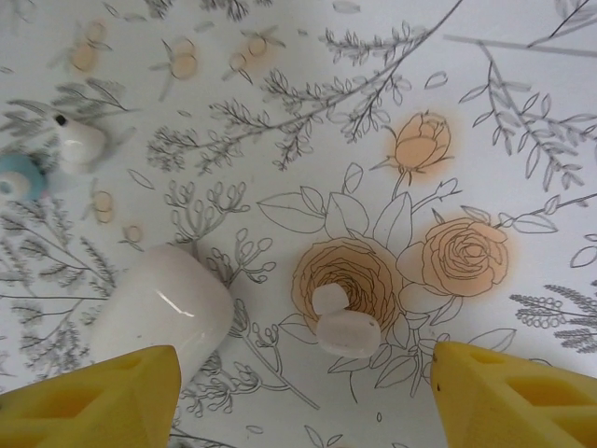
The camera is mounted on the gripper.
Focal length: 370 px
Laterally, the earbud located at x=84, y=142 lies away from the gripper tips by 85 mm left.
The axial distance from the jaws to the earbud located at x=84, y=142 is 72 mm.
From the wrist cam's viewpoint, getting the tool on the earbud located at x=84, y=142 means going up.
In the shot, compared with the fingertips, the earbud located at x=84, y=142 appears higher.
